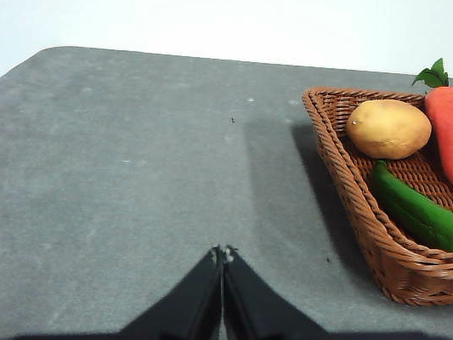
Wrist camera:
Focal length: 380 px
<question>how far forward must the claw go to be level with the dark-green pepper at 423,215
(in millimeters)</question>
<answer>Roughly 162 millimeters.</answer>
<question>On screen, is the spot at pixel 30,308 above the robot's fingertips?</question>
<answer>No.</answer>
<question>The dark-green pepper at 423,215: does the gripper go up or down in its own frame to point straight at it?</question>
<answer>Down.</answer>
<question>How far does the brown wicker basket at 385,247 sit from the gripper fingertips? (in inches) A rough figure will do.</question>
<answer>Roughly 6 inches.</answer>
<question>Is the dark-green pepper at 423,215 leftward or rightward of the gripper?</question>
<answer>Right.</answer>
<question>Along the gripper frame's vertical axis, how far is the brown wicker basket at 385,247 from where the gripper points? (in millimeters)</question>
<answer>46 millimeters down.</answer>
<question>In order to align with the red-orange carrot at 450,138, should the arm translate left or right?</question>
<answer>Right.</answer>
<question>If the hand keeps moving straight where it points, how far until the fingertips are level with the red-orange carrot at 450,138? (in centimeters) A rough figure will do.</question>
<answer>Roughly 27 centimeters.</answer>
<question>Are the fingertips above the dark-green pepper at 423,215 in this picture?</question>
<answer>No.</answer>
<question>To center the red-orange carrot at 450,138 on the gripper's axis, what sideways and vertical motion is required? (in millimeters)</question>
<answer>227 millimeters right and 25 millimeters down.</answer>
